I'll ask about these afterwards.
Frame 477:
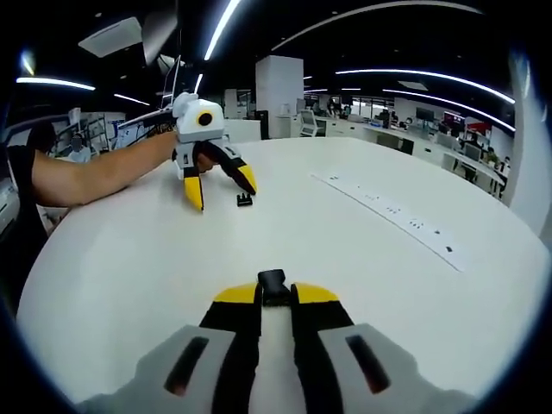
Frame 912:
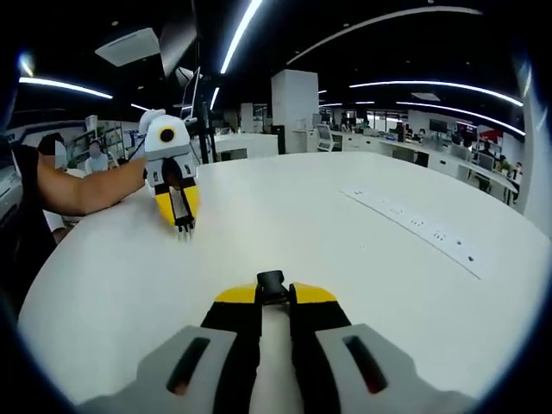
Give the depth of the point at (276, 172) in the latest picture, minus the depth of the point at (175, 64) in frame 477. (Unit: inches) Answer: -3.6
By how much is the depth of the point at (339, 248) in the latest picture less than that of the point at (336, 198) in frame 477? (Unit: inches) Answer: 3.0
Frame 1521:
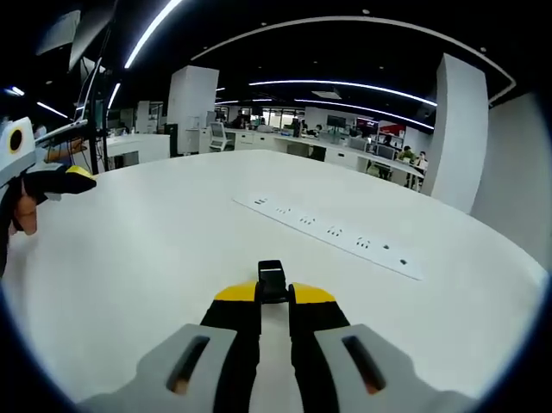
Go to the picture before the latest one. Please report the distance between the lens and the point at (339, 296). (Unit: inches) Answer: 4.7
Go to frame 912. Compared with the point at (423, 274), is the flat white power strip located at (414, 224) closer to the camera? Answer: No
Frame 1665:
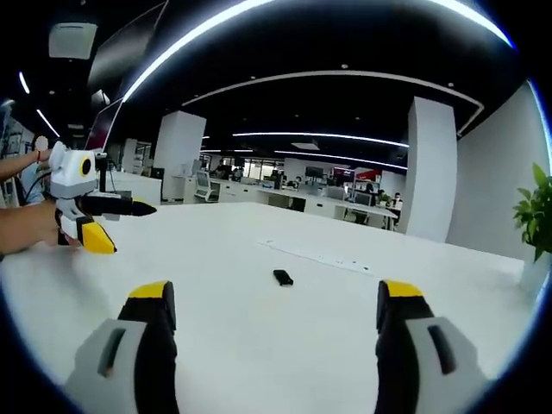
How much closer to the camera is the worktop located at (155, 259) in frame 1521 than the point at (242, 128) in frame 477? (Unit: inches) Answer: 69.9
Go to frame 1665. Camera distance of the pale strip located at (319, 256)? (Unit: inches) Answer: 14.5
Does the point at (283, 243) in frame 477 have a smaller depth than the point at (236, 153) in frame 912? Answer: Yes
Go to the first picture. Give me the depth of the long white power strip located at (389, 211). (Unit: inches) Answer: 8.5
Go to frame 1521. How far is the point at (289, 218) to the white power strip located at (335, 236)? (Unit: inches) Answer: 2.7
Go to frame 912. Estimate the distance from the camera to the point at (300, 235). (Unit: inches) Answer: 7.8
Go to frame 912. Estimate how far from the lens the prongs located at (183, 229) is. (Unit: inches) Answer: 8.5
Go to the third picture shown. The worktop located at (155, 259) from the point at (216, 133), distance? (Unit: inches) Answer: 132.6
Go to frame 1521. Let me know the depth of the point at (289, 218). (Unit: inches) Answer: 10.0
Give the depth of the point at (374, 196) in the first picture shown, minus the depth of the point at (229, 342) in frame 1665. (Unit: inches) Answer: 5.1
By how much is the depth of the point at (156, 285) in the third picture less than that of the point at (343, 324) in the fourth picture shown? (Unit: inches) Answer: 1.7
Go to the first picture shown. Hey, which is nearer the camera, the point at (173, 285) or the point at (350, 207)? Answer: point at (173, 285)
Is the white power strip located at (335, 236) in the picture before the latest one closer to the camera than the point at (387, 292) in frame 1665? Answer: No
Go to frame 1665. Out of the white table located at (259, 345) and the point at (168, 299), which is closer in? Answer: point at (168, 299)
